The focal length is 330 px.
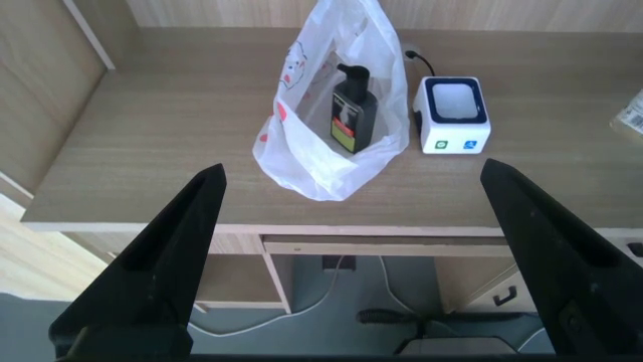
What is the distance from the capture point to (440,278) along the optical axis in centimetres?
106.6

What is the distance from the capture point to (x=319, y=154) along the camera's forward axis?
40.2cm

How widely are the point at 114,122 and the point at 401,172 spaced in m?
0.47

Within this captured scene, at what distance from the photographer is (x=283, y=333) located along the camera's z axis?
100.8cm

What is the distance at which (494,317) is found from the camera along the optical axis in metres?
0.99

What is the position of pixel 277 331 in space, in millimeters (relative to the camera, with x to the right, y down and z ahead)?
(-114, 421, 1012)

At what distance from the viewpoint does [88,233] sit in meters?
0.51

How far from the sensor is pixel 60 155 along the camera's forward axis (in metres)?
0.52

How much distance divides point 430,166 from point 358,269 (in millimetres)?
684

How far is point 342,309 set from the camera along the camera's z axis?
1045 mm

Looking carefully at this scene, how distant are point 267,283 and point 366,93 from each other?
717 millimetres

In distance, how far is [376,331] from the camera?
1.01 meters

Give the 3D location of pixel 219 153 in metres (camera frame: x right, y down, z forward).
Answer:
(-0.147, -0.055, 0.514)

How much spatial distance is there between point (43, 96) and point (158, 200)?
9.72 inches

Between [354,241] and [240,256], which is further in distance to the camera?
[240,256]

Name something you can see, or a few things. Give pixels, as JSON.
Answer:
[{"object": "bag", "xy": [322, 131]}]

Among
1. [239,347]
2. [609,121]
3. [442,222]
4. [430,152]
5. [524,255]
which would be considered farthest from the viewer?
[239,347]

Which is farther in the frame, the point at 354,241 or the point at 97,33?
the point at 97,33
